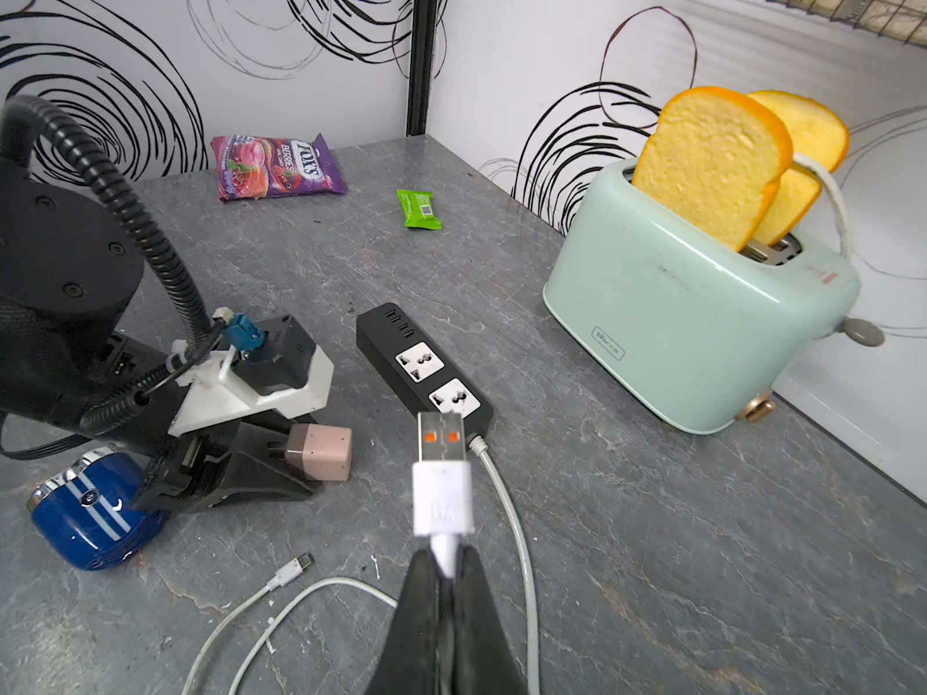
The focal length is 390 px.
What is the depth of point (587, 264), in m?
0.392
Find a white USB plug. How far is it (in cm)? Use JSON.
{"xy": [441, 482], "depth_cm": 9.3}
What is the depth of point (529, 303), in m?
0.486
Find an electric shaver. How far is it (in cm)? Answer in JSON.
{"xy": [79, 522], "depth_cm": 24.0}
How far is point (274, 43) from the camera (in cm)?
59.2
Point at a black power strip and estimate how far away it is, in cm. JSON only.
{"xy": [421, 360], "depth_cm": 36.3}
